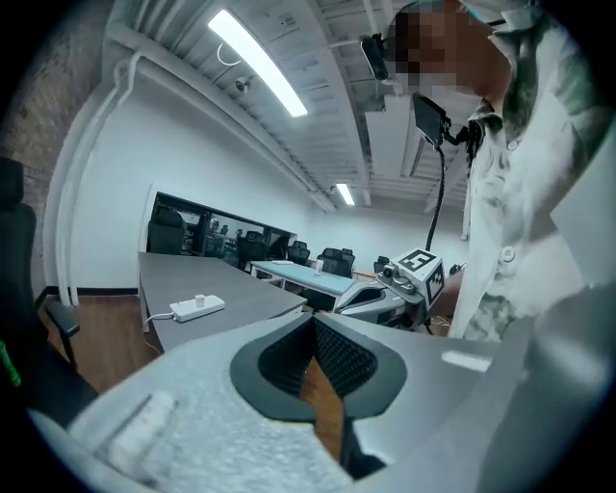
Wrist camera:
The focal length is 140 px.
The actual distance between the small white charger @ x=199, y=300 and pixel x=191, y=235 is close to 2.0 m.
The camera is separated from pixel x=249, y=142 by 1.7 m.
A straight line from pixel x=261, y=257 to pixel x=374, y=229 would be 3.1 m long.
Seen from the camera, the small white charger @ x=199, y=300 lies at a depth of 0.5 m.
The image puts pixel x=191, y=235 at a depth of 1.9 m.
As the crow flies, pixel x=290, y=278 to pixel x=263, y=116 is 2.4 m.
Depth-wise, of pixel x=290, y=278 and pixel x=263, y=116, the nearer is pixel x=290, y=278.
